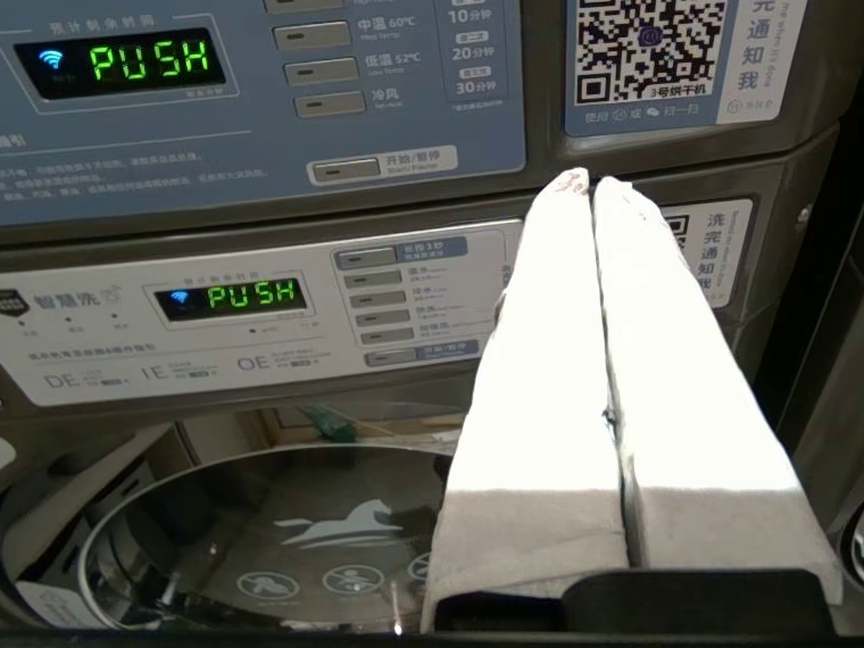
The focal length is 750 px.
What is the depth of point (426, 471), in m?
0.58
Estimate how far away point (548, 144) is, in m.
0.34
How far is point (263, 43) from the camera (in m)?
0.28
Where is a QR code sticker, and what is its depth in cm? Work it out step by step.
Position in the image: (650, 7)
Edge pixels: (575, 37), (722, 30)
Size in the image = sqrt((722 - 575)^2 + (37 - 30)^2) = 147 px
Physical size: about 6.4 cm
Depth = focal length * physical size / size in the image = 750 * 6.4 / 147 = 32.7 cm
